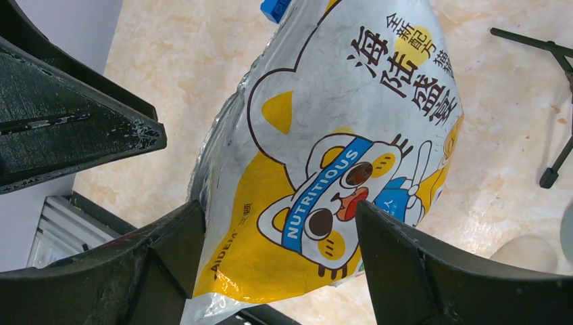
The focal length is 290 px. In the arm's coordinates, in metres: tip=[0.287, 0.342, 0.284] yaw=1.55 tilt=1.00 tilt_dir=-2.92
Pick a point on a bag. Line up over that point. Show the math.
Bag: pixel (333, 135)
Spot straight below the gripper: (307, 201)
Error right in the picture ≈ 0.021 m
Error up in the picture ≈ 0.040 m
Picture right, in the arm's axes = (cos(yaw), sin(yaw)) = (cos(1.55), sin(1.55)) = (0.021, 1.000)
Picture up, in the arm's axes = (-sin(yaw), cos(yaw)) = (-1.000, 0.021)
Move = error right × picture right + error up × picture up = 0.021 × (0.021, 1.000) + 0.040 × (-1.000, 0.021) = (-0.040, 0.022) m
Goal = tip + move = (0.287, 0.342) + (-0.040, 0.022) = (0.247, 0.364) m
Distance to move = √((-0.040)² + 0.022²) = 0.046 m
Lined up already (within 0.02 m)? 0.046 ≥ 0.02, so no
